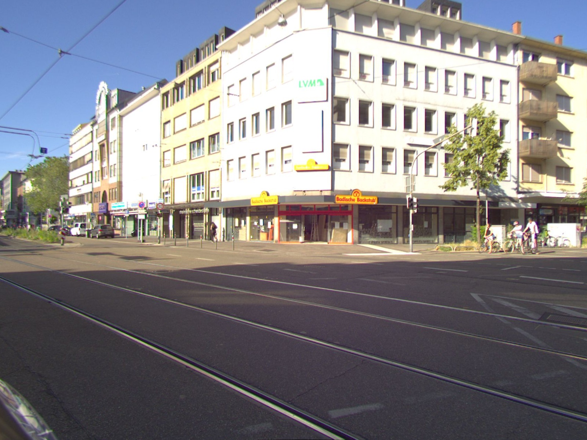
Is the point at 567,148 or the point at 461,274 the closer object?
the point at 461,274

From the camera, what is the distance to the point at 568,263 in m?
14.1

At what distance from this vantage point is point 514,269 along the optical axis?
12195mm

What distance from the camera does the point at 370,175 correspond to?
25011 mm

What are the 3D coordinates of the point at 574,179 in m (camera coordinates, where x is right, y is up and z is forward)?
(24.72, 3.49, 31.36)

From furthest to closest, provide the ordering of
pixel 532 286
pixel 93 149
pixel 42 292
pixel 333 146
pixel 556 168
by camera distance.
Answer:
pixel 93 149 > pixel 556 168 > pixel 333 146 > pixel 532 286 > pixel 42 292

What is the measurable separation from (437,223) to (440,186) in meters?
2.72

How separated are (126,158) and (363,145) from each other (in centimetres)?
3811

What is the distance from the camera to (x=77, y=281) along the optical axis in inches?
379

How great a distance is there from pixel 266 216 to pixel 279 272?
15.7 meters

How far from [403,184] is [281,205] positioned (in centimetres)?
884

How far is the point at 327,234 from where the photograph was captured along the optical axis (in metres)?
28.0

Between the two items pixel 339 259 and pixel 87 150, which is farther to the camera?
pixel 87 150

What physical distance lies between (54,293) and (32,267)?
6331 millimetres

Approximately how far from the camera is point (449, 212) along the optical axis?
1198 inches

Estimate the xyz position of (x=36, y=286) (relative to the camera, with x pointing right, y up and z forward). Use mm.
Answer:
(-6127, -1546, 8944)

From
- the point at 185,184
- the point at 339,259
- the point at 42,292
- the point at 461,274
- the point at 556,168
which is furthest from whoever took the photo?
the point at 185,184

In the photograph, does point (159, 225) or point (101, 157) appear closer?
point (159, 225)

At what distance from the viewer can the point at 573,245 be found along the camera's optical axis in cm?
2444

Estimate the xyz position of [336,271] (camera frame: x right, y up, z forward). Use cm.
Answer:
(142, -161, 1183)

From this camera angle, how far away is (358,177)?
24721mm

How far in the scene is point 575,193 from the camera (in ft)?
103

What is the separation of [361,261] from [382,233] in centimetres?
1021
